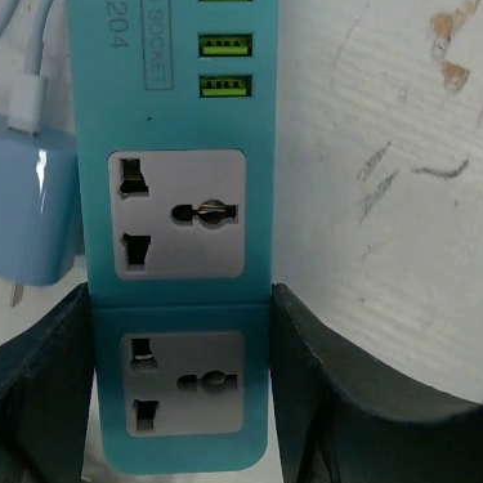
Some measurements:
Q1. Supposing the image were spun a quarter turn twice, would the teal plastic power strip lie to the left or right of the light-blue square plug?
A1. Left

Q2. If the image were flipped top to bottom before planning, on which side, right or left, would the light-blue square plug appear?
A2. Left

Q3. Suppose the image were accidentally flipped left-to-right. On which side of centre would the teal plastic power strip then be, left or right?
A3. Right

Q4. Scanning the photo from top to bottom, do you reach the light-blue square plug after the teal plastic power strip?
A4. Yes

